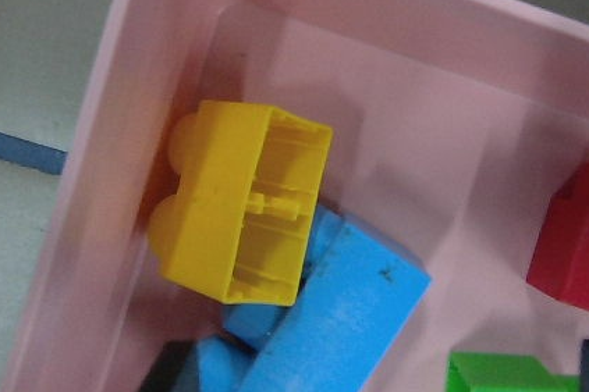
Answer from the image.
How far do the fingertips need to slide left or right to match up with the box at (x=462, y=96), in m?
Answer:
To line the gripper up with the box at (x=462, y=96), it needs to move 0.035 m to the right.
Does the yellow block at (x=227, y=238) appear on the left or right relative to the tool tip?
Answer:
The yellow block at (x=227, y=238) lies to the gripper's left.
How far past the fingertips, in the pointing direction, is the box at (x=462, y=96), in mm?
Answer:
The fingertips would draw even with the box at (x=462, y=96) after a forward move of 114 mm.
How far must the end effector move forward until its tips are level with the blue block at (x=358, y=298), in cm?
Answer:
The axial distance from the jaws to the blue block at (x=358, y=298) is 7.3 cm.
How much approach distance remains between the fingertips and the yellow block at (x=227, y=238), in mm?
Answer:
In the pointing direction, the distance still to close between the jaws and the yellow block at (x=227, y=238) is 47 mm.
